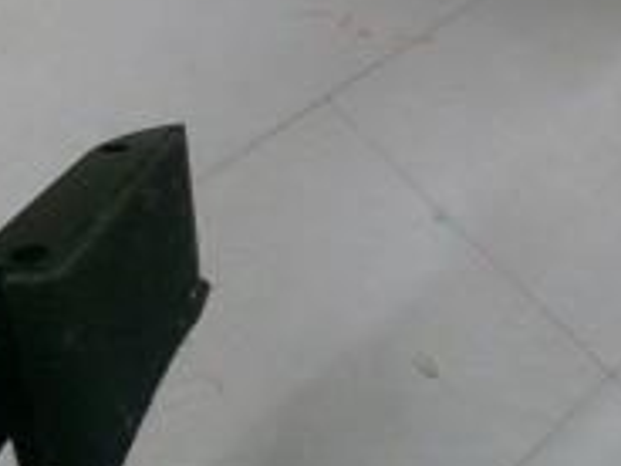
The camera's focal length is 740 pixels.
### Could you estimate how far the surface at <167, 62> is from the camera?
189 mm

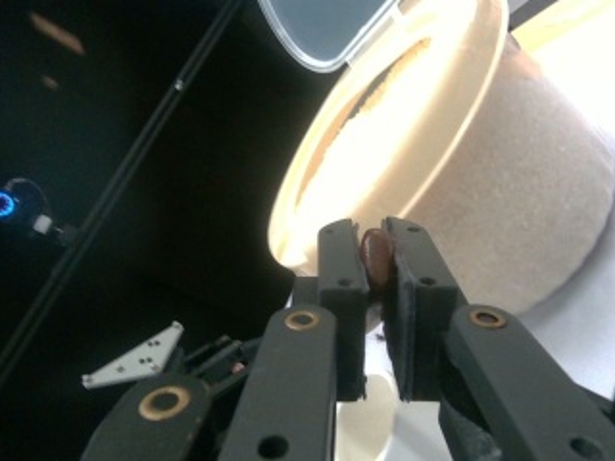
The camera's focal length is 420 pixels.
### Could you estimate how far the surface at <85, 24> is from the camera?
1173 mm

